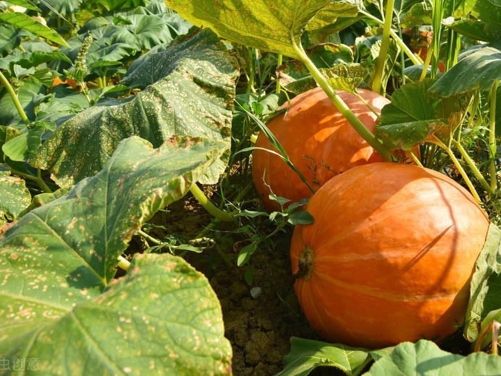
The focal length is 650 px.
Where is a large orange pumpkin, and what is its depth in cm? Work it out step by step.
Location: (388, 256)
Edge pixels: (306, 312), (472, 198)
Span in the image = sqrt((472 - 306)**2 + (312 - 198)**2) = 201 px
Physical span ~ 33.1 cm
Distance = focal length * physical span / span in the image = 650 * 33.1 / 201 = 107.0 cm
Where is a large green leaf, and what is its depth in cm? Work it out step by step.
Location: (150, 112)
Edge pixels: (34, 164), (236, 73)
Span in the image = sqrt((236 - 34)**2 + (164 - 73)**2) = 222 px
Physical span ~ 40.7 cm
Distance = focal length * physical span / span in the image = 650 * 40.7 / 222 = 119.2 cm
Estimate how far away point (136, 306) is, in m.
0.759
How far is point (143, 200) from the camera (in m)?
0.862
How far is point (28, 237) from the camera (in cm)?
89.3
